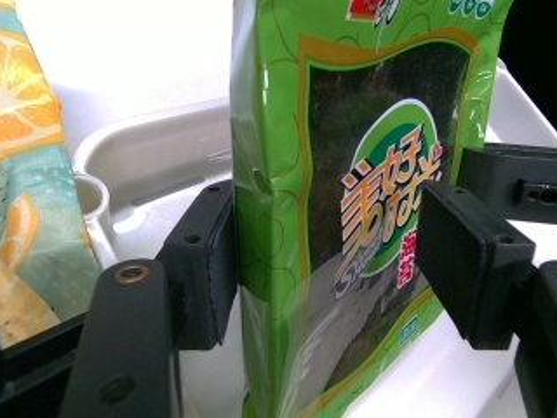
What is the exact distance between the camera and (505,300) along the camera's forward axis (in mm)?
70

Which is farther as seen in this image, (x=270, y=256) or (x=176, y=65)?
(x=176, y=65)

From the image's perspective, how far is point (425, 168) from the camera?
109mm

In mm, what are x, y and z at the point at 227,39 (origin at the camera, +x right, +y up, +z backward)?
(-31, 104, -235)

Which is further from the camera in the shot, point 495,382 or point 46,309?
point 495,382

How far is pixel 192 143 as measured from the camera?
172 millimetres

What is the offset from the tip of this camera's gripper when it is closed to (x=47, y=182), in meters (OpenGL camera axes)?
(-0.087, 0.010, -0.007)

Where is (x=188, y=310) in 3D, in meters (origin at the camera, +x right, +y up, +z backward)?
(-0.018, -0.021, -0.078)

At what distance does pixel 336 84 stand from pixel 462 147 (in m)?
0.07

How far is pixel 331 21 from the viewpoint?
0.234 ft

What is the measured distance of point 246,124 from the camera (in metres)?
0.07

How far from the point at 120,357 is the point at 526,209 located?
0.13 meters

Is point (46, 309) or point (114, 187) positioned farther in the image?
point (114, 187)

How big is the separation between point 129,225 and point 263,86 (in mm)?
117

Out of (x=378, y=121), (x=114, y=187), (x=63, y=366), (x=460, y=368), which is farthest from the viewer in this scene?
(x=460, y=368)

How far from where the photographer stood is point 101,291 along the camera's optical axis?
0.07m

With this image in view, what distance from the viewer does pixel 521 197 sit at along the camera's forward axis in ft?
0.40

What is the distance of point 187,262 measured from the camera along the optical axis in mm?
76

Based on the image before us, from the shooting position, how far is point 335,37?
0.07 m

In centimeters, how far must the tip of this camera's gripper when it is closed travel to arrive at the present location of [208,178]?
9.5

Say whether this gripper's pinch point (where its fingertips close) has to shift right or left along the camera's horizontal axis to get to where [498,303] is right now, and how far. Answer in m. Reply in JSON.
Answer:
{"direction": "right", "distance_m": 0.024}

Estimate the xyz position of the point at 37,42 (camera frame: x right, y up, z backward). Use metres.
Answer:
(-0.112, 0.077, -0.184)

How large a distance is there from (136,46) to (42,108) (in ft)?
0.30

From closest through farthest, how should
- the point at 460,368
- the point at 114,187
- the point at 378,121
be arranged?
the point at 378,121 → the point at 114,187 → the point at 460,368

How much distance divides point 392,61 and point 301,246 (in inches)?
1.85

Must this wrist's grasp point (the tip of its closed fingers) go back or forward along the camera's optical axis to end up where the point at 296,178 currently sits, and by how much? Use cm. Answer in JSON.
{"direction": "back", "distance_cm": 3.4}
